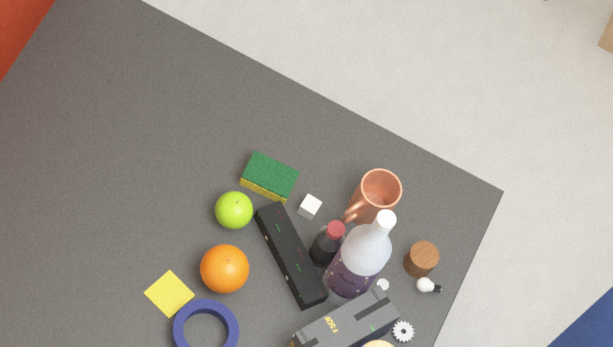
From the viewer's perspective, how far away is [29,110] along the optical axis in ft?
8.858

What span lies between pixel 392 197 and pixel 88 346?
58.1cm

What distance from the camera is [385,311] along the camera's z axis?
8.464 ft

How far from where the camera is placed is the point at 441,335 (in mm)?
3643

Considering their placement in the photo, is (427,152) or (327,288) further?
(427,152)

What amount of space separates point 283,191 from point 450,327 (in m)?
1.079

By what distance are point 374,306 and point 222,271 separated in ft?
0.838

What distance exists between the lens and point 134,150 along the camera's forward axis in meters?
2.709

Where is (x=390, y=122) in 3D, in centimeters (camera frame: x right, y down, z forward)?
(20.6, -12.5, 384.8)

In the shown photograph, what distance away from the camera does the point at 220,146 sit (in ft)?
9.008

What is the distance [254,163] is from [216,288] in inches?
9.64

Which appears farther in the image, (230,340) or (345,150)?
(345,150)

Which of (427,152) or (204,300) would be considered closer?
(204,300)

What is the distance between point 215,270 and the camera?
8.449 feet

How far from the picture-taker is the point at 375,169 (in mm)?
2678

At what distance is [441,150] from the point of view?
3844 millimetres

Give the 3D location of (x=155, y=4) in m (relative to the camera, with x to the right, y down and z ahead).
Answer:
(-0.371, -0.413, 3.848)

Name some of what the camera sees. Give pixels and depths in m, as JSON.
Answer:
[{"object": "cylinder", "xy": [421, 259], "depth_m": 2.682}, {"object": "bottle", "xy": [327, 243], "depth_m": 2.606}]
